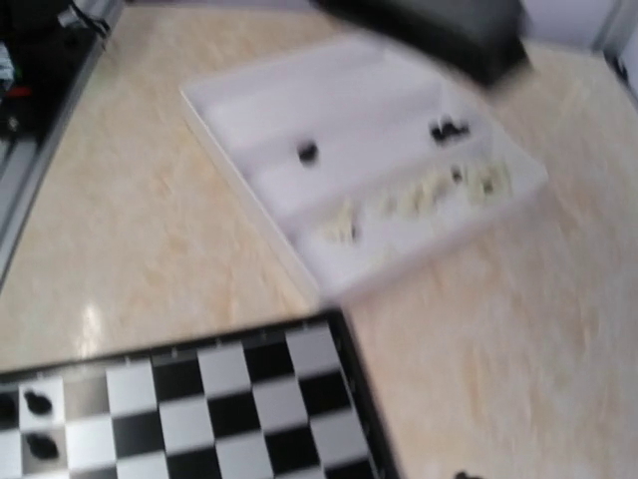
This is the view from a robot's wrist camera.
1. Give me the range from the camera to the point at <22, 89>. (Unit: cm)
48.8 centimeters
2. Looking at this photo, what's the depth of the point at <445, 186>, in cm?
47.9 centimeters
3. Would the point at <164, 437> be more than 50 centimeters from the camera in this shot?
no
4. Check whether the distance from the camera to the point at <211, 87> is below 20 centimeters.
no
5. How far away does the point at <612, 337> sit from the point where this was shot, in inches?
15.9 inches
